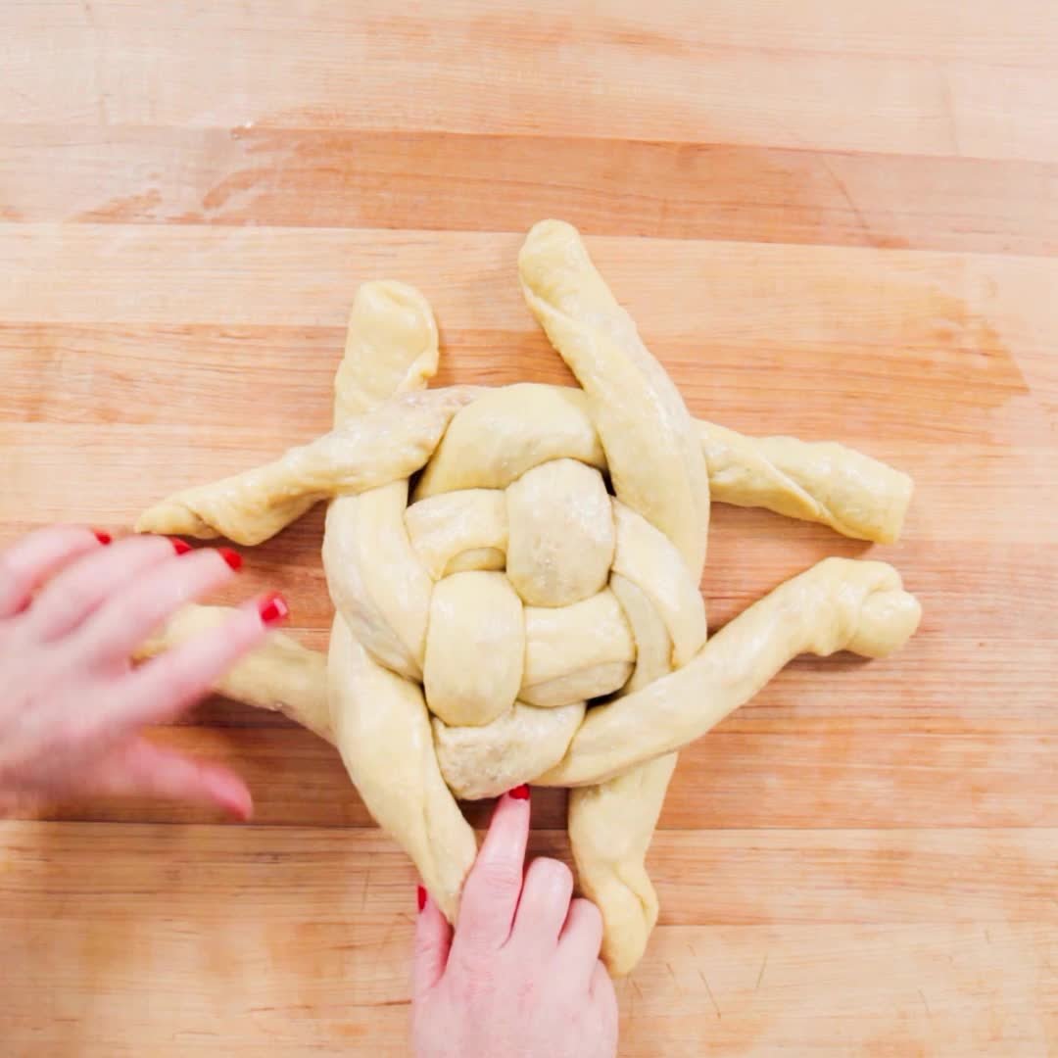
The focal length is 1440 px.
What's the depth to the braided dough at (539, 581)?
Depth: 58 centimetres.
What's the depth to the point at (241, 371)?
Depth: 65 centimetres.
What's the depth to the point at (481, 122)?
Depth: 66 centimetres.
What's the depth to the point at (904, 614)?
Depth: 63 centimetres.
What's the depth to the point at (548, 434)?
Depth: 59 centimetres.
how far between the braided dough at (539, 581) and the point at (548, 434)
The distance is about 6 centimetres.
